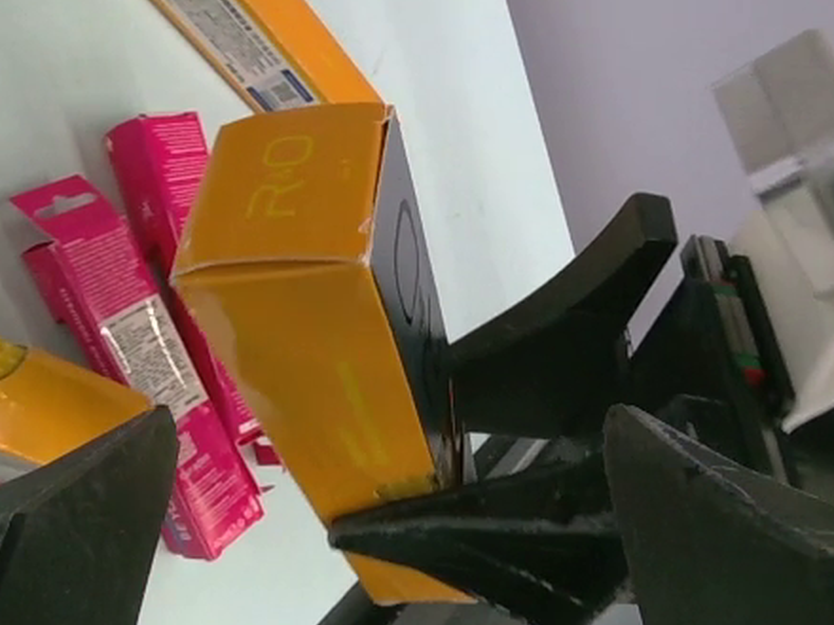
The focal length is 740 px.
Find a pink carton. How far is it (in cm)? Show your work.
Position in the image: (95, 283)
Edge pixels: (47, 186), (228, 545)
Span in pixels = sqrt((228 - 47)**2 + (545 - 186)**2) = 402 px
Actual span ~ 17.8 cm
Depth = focal length * actual span / span in pixels = 740 * 17.8 / 402 = 32.8 cm
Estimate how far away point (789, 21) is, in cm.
67.5
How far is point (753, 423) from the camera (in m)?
0.164
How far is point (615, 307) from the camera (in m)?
0.221
